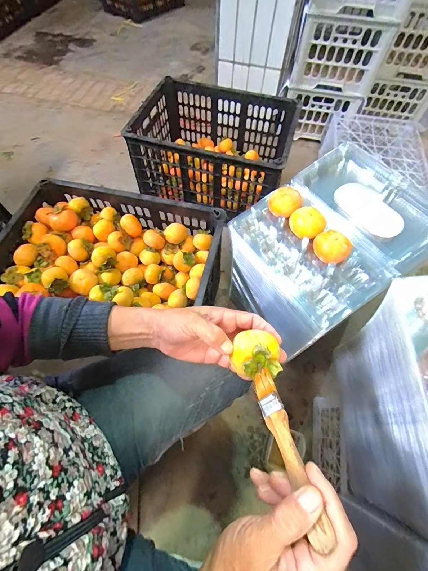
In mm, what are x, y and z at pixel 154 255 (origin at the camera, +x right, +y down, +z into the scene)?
(-154, -77, 685)

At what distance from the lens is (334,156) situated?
53.0 cm

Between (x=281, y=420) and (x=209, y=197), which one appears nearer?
(x=281, y=420)

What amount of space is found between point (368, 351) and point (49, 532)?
45.1cm

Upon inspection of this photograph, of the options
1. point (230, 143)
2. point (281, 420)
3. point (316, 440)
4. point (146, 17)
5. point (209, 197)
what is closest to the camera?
point (281, 420)

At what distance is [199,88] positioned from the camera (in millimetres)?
941

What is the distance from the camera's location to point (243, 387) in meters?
0.396

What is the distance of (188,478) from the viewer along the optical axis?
638 mm

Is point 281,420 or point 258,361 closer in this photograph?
point 281,420

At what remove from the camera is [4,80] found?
137.8cm

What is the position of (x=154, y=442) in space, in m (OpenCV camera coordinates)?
(-0.086, 0.226, 0.385)

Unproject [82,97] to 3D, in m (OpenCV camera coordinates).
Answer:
(-0.655, -0.933, 1.330)

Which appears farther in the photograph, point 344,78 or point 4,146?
point 4,146

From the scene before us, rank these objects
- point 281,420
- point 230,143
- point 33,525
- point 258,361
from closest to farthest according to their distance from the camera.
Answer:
point 33,525, point 281,420, point 258,361, point 230,143

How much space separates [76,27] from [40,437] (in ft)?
7.770

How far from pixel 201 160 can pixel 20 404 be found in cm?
72.1

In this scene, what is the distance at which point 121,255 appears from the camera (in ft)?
2.163

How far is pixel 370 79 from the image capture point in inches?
37.90

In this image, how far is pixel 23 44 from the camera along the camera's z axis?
1528 mm

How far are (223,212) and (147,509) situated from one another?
27.74 inches

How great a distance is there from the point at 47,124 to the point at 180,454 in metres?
1.484

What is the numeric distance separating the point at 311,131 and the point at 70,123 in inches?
43.19

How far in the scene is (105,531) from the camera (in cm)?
23.1
